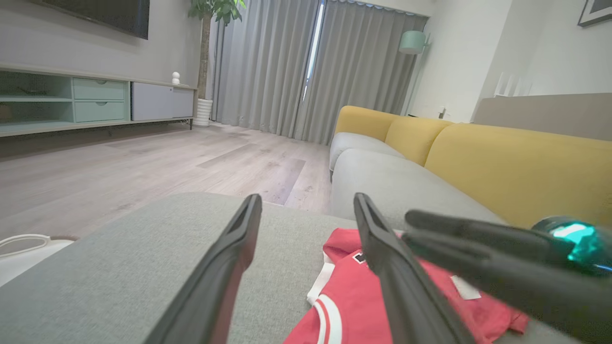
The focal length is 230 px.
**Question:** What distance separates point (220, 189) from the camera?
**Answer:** Approximately 139.3 centimetres.

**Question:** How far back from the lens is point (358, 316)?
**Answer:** Approximately 19.5 centimetres.

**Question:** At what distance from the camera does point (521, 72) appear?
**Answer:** Approximately 158.9 centimetres.

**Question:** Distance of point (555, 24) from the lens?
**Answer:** Approximately 139.1 centimetres.

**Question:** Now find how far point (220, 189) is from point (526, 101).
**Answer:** Approximately 182.7 centimetres.

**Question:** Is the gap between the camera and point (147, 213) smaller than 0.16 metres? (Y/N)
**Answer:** N.

